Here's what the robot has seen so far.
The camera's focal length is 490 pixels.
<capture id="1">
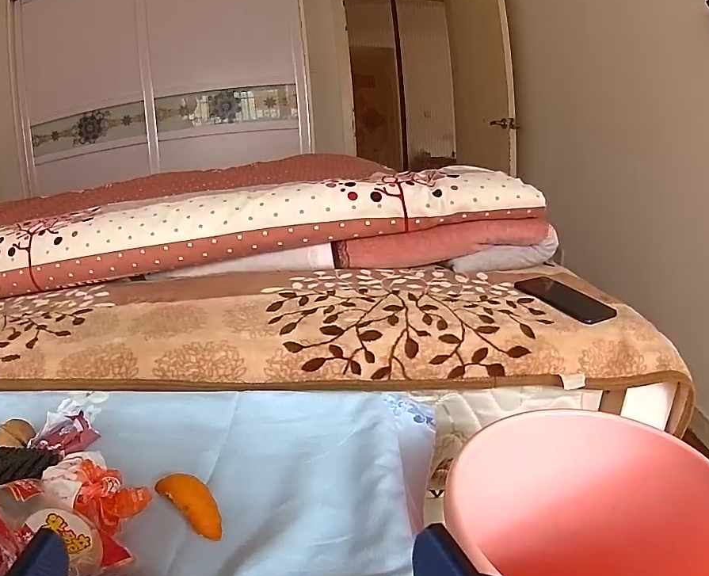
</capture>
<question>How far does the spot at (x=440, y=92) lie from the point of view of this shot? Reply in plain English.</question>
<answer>Depth: 3.51 m.</answer>
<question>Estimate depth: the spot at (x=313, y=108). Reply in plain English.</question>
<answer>The depth is 2.73 m.</answer>
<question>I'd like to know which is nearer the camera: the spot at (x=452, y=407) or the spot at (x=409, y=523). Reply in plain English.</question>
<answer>The spot at (x=409, y=523) is closest.</answer>
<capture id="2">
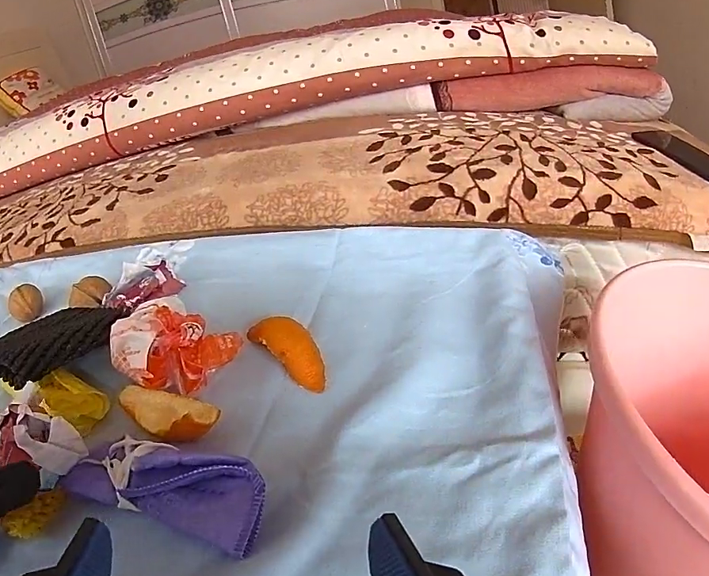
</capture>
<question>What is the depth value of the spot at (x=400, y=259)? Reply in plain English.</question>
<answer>Roughly 0.34 m.</answer>
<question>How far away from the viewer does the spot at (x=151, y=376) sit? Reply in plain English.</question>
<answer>0.23 m.</answer>
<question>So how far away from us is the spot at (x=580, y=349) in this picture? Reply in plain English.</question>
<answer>Maybe 0.53 m.</answer>
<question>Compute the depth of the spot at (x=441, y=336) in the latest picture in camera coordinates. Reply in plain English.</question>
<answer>Roughly 0.27 m from the viewpoint.</answer>
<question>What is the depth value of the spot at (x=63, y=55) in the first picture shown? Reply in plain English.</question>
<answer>Depth: 2.35 m.</answer>
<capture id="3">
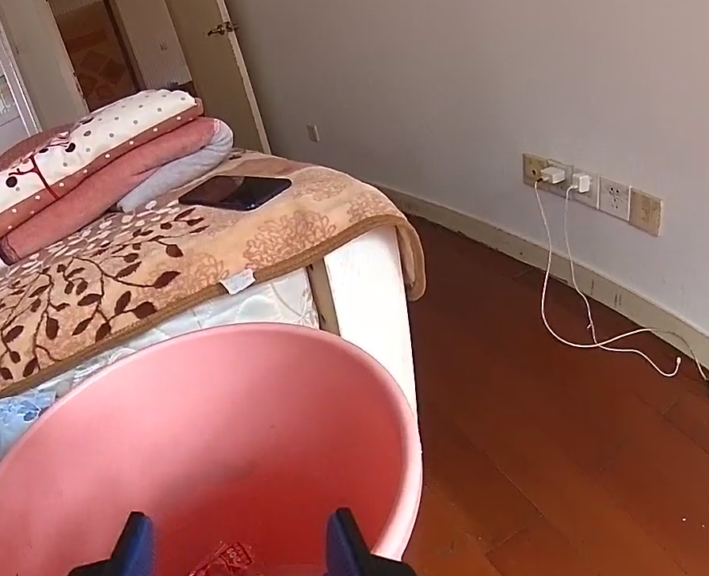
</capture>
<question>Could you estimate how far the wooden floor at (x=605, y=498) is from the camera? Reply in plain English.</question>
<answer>Its depth is about 0.68 m.</answer>
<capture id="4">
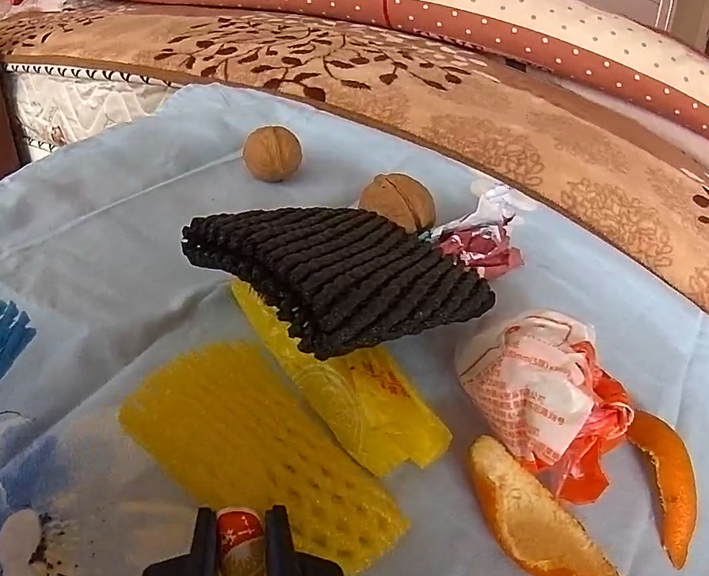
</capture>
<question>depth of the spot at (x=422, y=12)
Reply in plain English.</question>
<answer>The spot at (x=422, y=12) sits about 0.57 m away.</answer>
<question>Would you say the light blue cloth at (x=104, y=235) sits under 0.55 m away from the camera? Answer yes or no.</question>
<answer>Yes.</answer>
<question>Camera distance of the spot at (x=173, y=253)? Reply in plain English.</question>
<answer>The spot at (x=173, y=253) sits about 0.22 m away.</answer>
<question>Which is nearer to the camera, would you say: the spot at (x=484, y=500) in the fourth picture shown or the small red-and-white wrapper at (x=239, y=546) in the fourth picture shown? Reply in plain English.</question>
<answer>Pretty sure it's the small red-and-white wrapper at (x=239, y=546) in the fourth picture shown.</answer>
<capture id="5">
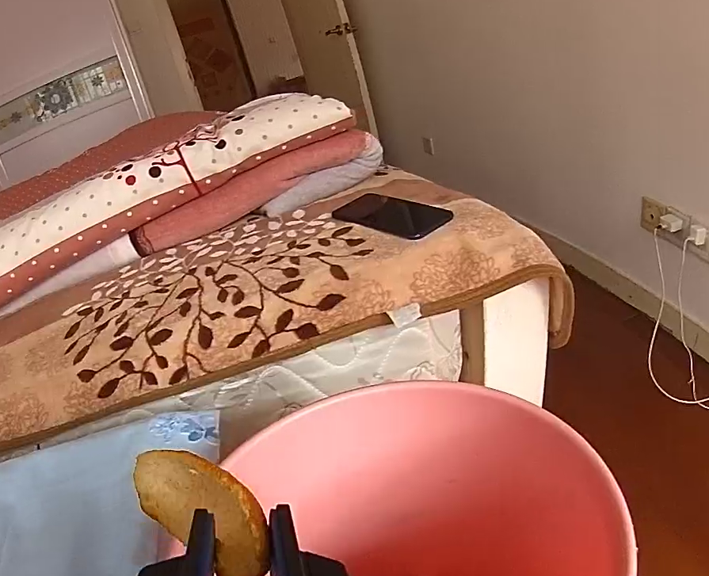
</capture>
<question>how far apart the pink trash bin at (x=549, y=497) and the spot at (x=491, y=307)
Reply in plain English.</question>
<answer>Around 0.30 m.</answer>
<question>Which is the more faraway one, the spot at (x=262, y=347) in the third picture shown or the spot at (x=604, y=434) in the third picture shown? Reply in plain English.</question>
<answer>The spot at (x=604, y=434) in the third picture shown, by depth.</answer>
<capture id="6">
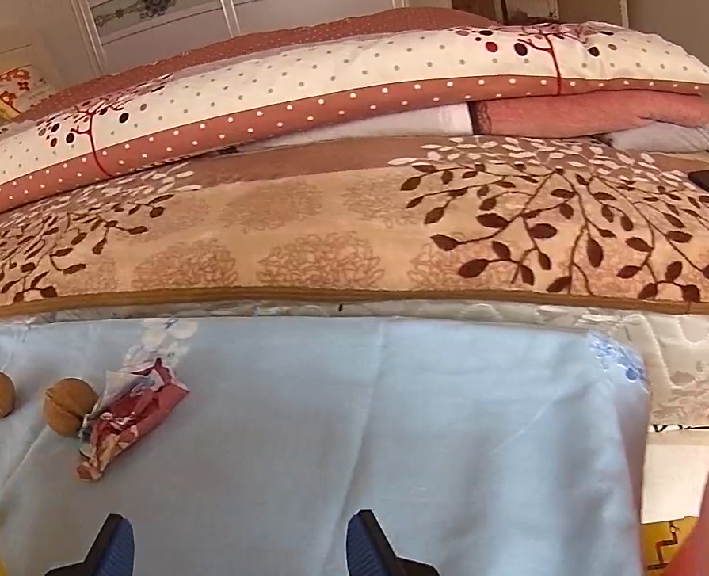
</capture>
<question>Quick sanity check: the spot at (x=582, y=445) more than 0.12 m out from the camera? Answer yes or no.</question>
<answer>Yes.</answer>
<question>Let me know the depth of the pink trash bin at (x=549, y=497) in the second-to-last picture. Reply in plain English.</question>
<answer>The camera is 0.24 m from the pink trash bin at (x=549, y=497) in the second-to-last picture.</answer>
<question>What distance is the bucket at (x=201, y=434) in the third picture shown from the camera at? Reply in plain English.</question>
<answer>Maybe 0.30 m.</answer>
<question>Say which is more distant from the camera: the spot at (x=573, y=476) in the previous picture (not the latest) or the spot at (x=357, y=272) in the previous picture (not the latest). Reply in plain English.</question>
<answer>The spot at (x=357, y=272) in the previous picture (not the latest) is further.</answer>
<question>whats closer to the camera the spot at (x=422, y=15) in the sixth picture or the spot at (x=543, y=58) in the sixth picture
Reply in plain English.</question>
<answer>The spot at (x=543, y=58) in the sixth picture is closer to the camera.</answer>
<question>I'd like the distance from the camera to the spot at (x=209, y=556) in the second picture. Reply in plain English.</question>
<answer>I'd estimate 0.16 m.</answer>
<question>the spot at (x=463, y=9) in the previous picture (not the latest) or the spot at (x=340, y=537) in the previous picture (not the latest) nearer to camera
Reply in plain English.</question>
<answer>The spot at (x=340, y=537) in the previous picture (not the latest) is closer.</answer>
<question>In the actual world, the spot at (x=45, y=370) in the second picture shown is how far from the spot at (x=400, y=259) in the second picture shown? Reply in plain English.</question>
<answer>About 0.24 m.</answer>
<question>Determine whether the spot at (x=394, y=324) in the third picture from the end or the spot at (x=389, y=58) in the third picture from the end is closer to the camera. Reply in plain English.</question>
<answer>The spot at (x=394, y=324) in the third picture from the end is nearer the lens.</answer>
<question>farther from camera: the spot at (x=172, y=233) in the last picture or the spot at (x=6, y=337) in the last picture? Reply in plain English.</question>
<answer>Looks like the spot at (x=172, y=233) in the last picture.</answer>
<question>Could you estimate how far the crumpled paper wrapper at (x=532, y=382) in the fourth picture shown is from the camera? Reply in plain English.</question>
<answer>It's roughly 0.14 m from the lens.</answer>
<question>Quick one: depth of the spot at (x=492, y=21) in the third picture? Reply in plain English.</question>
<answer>It's 1.13 m away.</answer>
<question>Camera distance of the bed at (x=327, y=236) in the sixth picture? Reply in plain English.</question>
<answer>That's 0.42 m.</answer>
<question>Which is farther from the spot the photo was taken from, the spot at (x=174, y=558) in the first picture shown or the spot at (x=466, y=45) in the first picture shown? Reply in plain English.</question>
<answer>The spot at (x=466, y=45) in the first picture shown, I'd say.</answer>
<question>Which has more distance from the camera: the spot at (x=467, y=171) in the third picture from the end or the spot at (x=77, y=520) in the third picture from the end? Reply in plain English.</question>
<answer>The spot at (x=467, y=171) in the third picture from the end, it's more distant.</answer>
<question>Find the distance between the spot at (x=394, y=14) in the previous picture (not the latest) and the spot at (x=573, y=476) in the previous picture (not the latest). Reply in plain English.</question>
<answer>I'd say 2.25 m.</answer>
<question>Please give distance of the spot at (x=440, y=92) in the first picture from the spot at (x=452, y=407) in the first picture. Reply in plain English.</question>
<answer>That's roughly 3.44 m.</answer>
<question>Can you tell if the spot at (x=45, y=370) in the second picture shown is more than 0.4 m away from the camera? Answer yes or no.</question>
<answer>No.</answer>
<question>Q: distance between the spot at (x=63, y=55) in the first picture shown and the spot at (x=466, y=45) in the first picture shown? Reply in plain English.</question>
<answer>Straight line: 2.51 m.</answer>
